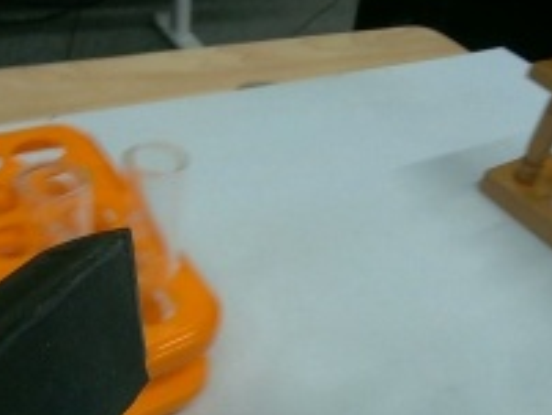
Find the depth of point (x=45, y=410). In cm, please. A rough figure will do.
around 7 centimetres
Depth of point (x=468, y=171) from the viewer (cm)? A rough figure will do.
around 37 centimetres
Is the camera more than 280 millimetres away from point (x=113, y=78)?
yep
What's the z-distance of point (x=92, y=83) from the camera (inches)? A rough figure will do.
around 17 inches
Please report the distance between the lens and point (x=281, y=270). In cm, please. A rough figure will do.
around 28 centimetres
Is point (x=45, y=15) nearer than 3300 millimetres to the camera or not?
yep
